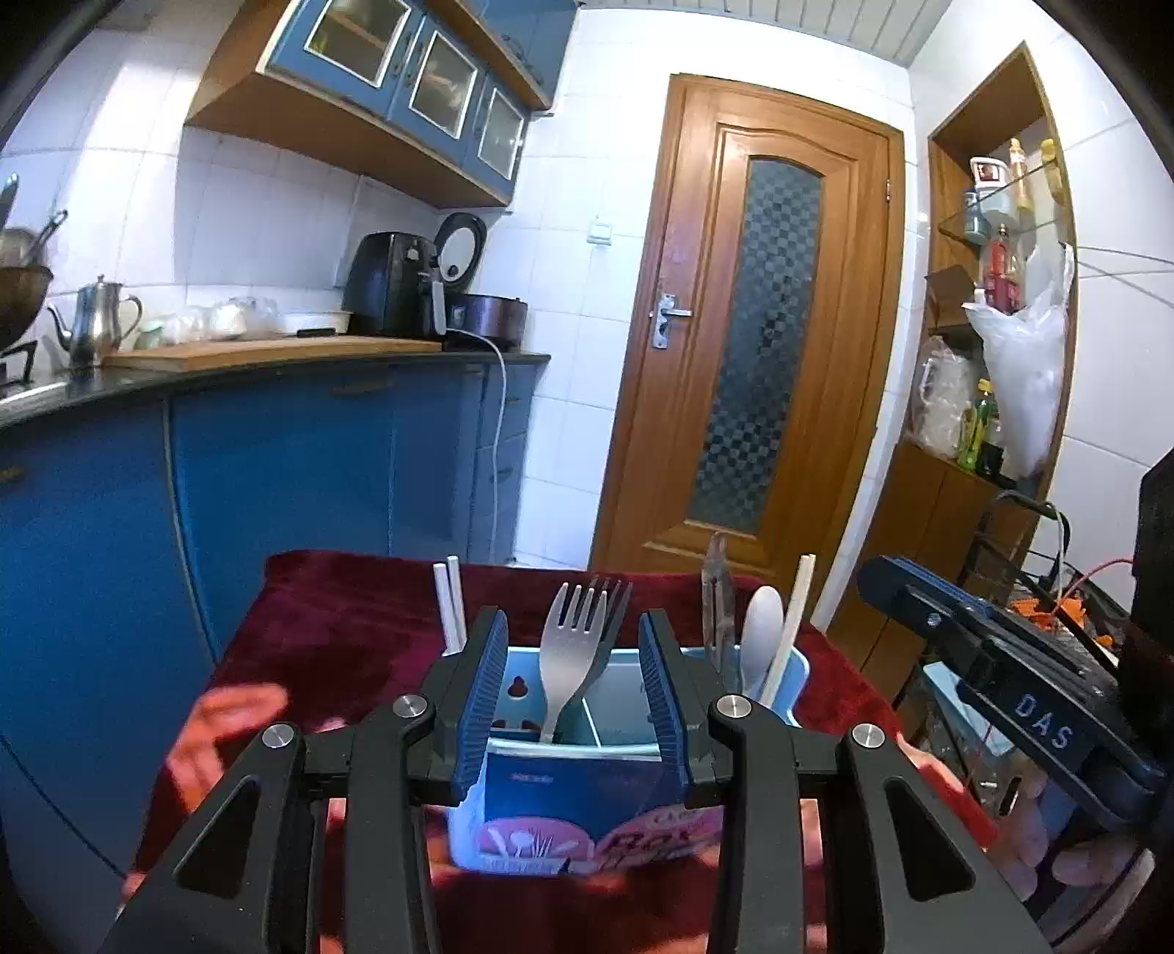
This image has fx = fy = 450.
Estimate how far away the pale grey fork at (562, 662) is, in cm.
20.4
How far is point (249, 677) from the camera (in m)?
0.251
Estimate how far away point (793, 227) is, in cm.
114.2
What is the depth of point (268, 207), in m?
0.745
